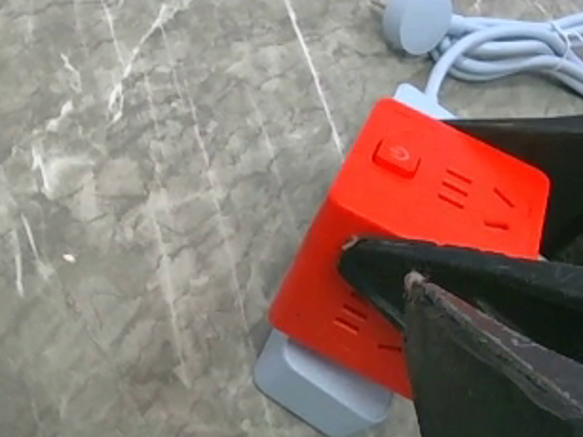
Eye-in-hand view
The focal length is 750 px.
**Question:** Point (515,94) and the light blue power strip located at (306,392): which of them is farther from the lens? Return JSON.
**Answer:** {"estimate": "point (515,94)"}

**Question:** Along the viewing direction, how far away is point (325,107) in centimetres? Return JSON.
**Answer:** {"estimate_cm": 36.4}

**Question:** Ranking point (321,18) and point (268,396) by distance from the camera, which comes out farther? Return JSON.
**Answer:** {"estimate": "point (321,18)"}

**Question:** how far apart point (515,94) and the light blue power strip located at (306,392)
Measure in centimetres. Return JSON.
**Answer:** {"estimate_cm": 28.1}

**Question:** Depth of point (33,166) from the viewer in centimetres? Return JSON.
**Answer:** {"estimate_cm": 26.3}

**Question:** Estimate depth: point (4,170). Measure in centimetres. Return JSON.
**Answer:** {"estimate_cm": 25.6}

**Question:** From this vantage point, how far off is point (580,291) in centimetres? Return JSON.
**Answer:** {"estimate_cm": 17.5}

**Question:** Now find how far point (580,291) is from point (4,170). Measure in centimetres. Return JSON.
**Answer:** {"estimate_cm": 18.8}

